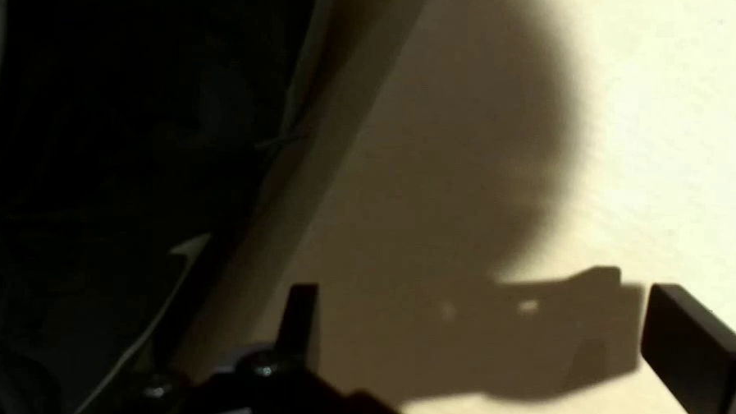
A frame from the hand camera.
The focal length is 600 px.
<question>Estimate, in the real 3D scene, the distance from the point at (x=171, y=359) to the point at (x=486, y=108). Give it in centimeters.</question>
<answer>16.6</answer>
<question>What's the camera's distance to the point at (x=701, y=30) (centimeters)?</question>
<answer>16.7</answer>
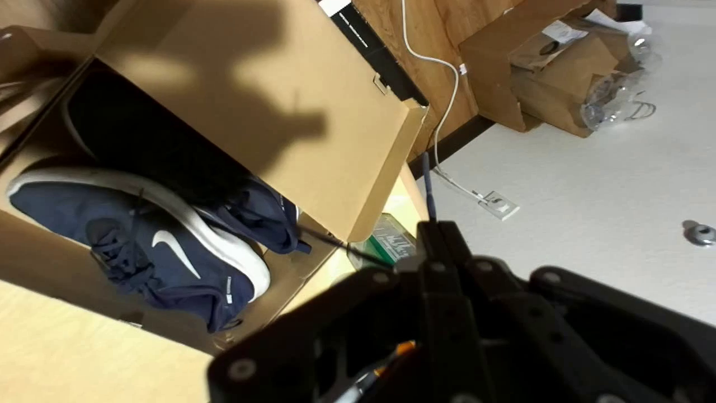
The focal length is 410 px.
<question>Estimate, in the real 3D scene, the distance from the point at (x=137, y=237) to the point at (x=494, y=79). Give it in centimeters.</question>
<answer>140.8</answer>
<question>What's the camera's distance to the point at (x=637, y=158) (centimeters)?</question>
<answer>123.2</answer>
